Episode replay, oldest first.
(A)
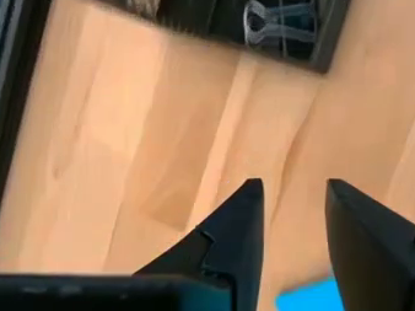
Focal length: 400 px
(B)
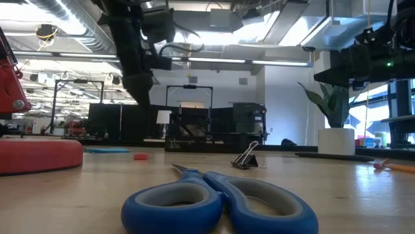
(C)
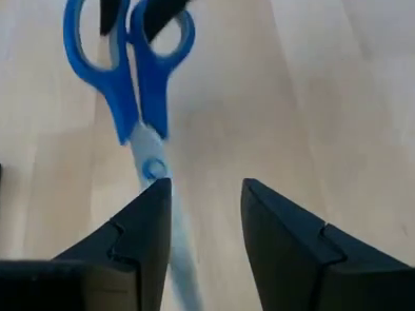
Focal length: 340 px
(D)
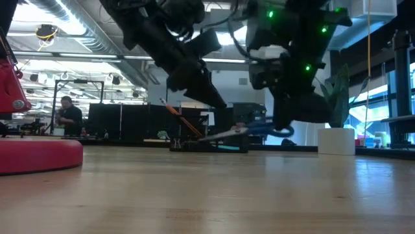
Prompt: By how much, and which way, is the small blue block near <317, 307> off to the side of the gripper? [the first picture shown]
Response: 0.9 inches to the right to line up with the small blue block near <317, 307>.

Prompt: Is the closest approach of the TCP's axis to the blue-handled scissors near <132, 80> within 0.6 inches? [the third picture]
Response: no

